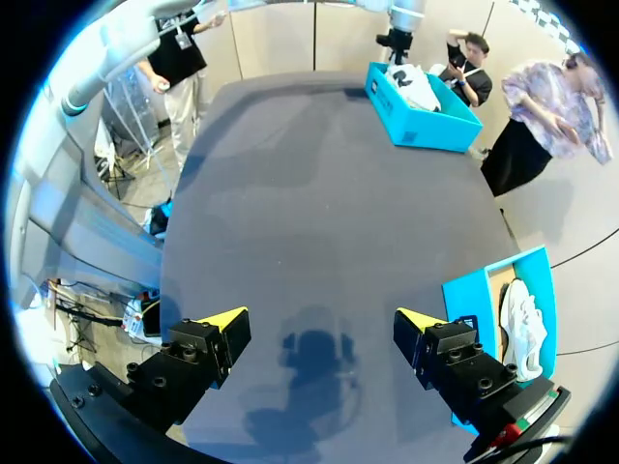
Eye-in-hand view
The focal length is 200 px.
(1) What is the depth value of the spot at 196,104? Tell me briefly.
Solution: The camera sees the spot at 196,104 at a depth of 1060 mm.
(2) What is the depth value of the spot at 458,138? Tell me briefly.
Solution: The camera sees the spot at 458,138 at a depth of 490 mm.
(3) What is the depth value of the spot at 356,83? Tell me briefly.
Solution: The camera sees the spot at 356,83 at a depth of 692 mm.
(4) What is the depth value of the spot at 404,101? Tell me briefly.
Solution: The camera sees the spot at 404,101 at a depth of 415 mm.
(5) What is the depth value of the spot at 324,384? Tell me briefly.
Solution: The camera sees the spot at 324,384 at a depth of 310 mm.
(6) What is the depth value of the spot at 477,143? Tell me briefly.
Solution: The camera sees the spot at 477,143 at a depth of 1717 mm.
